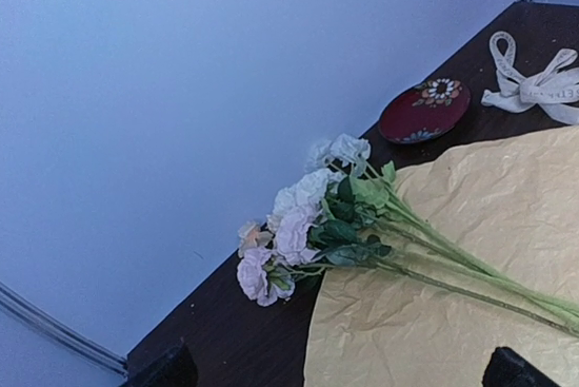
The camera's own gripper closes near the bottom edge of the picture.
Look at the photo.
Q: How far does the TCP still need to travel forward to reach the level of the paper at x=560, y=207?
A: roughly 22.1 cm
Q: How far left or right of the fingertips is the paper at x=560, y=207?
A: right: 22.8 cm
